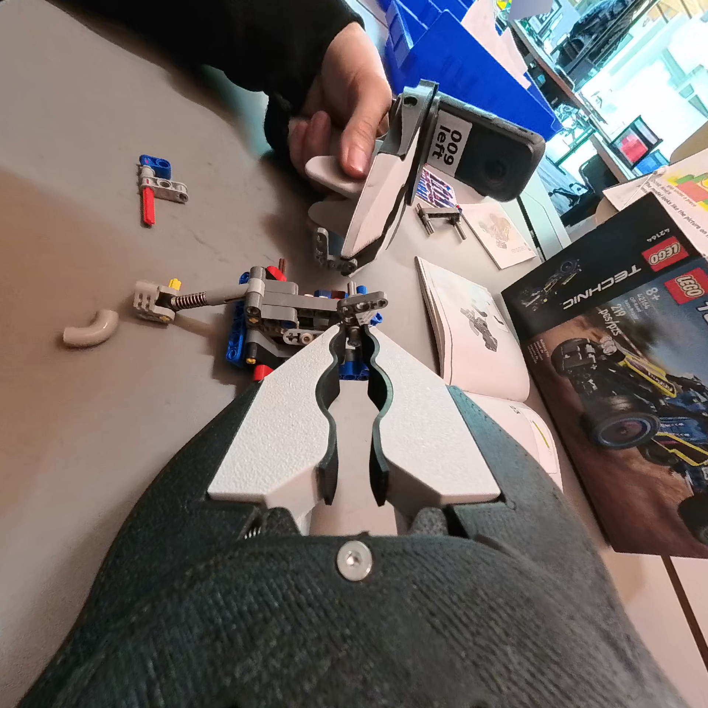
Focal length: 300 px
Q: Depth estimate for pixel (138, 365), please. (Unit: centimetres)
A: Close to 13.2 centimetres.
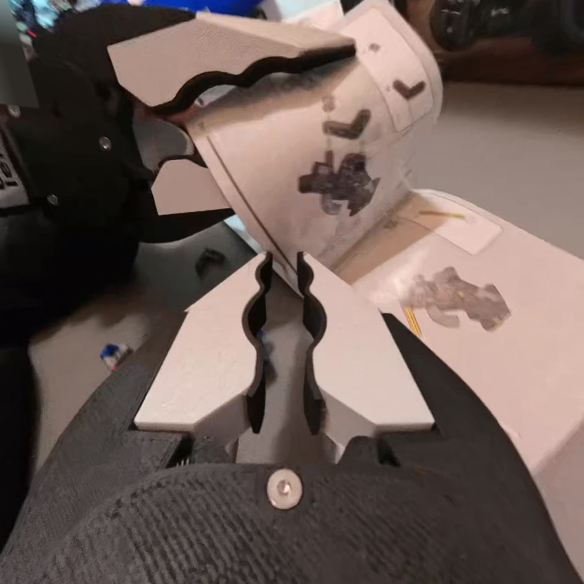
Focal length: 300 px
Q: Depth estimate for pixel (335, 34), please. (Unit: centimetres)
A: Close to 12.1 centimetres.
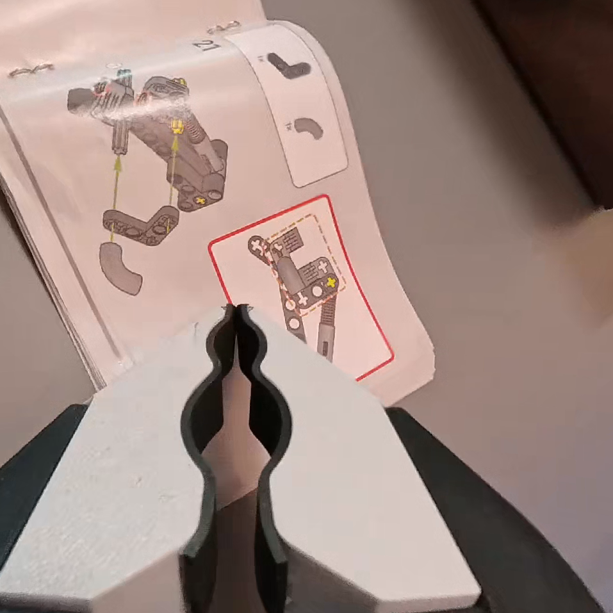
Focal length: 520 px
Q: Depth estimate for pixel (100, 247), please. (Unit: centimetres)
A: Close to 13.9 centimetres.
